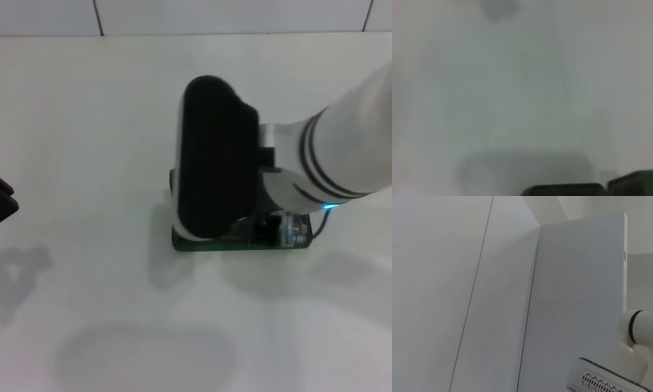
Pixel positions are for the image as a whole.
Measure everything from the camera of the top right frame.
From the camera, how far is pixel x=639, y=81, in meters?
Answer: 0.324 meters
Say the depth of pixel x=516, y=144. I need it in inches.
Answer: 10.1 inches
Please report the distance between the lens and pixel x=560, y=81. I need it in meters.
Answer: 0.289 meters
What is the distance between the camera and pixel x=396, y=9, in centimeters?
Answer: 24.9 centimeters
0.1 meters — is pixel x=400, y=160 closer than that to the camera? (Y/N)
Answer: N
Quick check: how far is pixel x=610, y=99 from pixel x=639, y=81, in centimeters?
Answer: 3.9 centimeters
